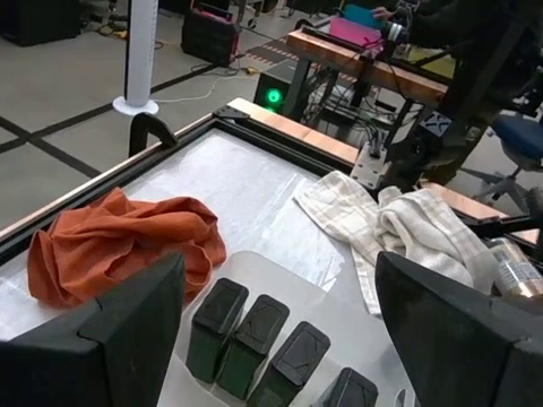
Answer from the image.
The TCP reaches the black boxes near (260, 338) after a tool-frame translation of 3 millimeters to the left, 146 millimeters down and 145 millimeters forward.
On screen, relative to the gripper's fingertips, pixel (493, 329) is lower.
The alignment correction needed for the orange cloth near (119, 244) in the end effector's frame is 148 millimeters to the left and 111 millimeters down.
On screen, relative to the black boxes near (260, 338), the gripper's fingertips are higher.
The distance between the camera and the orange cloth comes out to 379 millimeters.
